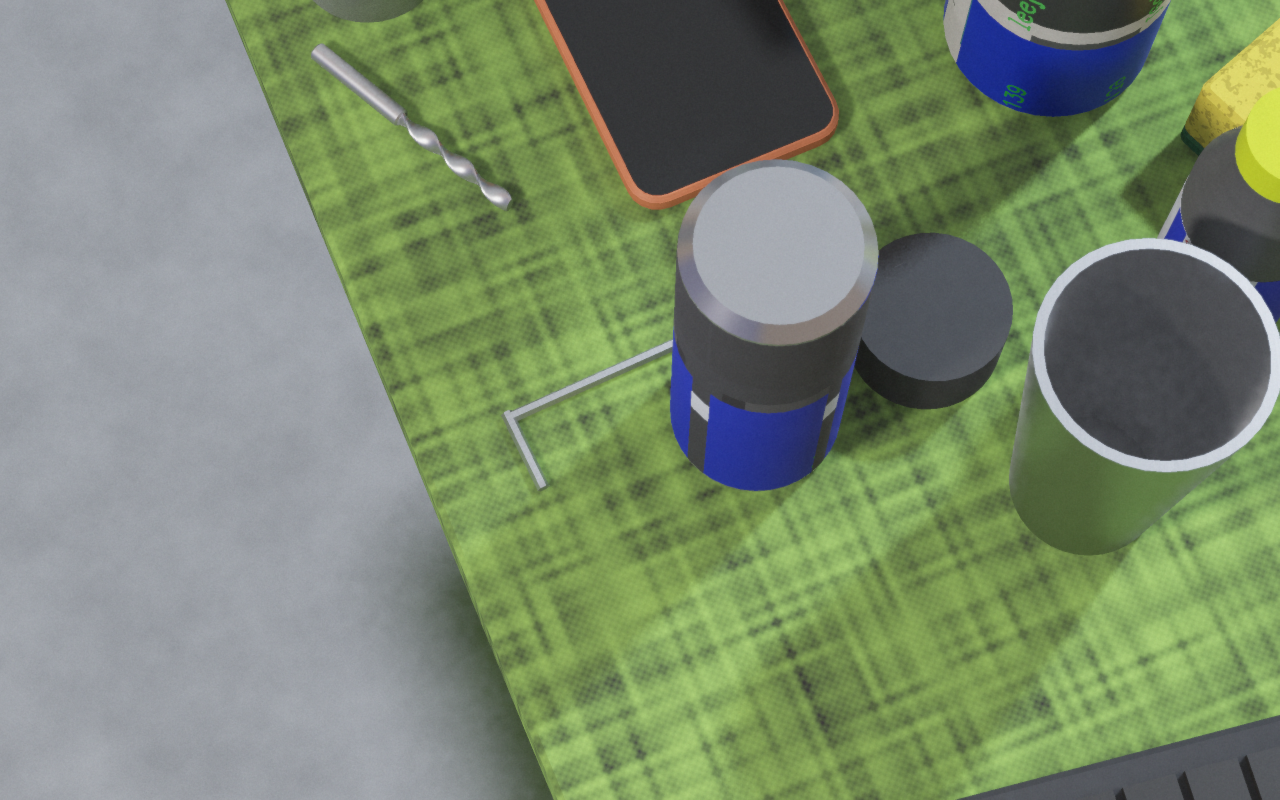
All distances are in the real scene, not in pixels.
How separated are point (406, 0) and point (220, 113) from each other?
0.745 meters

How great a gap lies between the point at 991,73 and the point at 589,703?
0.782ft

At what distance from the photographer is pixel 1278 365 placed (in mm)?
657

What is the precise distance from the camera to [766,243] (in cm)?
64.6

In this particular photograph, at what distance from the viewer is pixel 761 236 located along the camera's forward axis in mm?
646

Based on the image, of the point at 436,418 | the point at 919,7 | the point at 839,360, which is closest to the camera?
the point at 839,360

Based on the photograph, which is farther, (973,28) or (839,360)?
(973,28)

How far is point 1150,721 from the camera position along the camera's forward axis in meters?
0.739

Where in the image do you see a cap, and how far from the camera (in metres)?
(933, 321), 0.754 metres

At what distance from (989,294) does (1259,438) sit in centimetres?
9.7

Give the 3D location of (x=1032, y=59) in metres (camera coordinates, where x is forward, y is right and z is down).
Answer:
(0.768, 0.122, -0.106)

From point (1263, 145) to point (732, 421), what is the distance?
165mm

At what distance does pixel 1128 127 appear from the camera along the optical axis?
0.806 metres

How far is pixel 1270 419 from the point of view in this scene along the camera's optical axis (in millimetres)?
772

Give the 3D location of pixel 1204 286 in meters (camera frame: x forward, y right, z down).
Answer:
(0.676, 0.155, -0.031)

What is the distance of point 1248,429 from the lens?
0.651 metres

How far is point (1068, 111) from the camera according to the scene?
0.797 m

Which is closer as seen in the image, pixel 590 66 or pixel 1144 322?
pixel 1144 322
